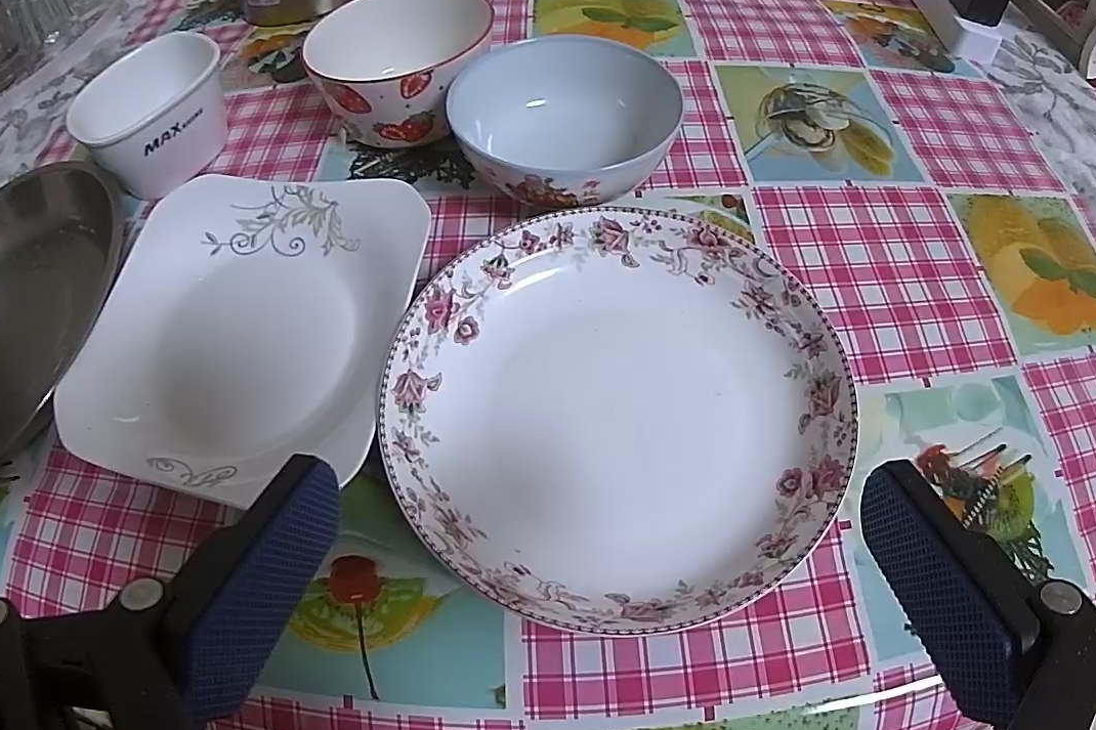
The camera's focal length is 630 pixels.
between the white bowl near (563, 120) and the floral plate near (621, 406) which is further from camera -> The white bowl, by depth.
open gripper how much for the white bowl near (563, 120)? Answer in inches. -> Looks like 4.4in.
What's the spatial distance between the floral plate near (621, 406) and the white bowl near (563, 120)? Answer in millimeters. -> About 165mm.
